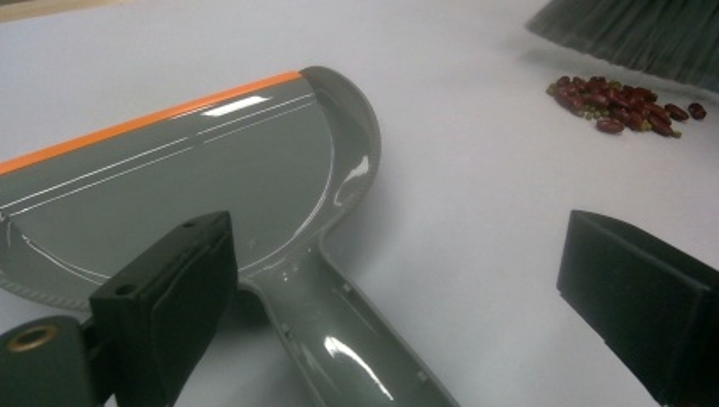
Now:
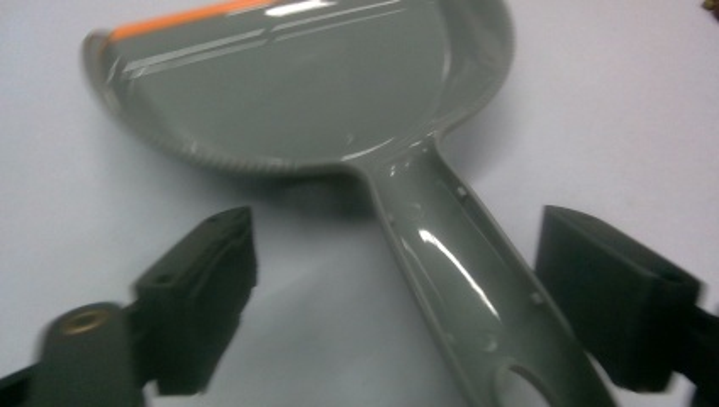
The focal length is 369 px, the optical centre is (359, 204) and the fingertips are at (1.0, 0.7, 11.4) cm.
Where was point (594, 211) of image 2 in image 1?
[471, 286]
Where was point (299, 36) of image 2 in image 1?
[190, 150]
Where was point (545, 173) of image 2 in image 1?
[428, 256]
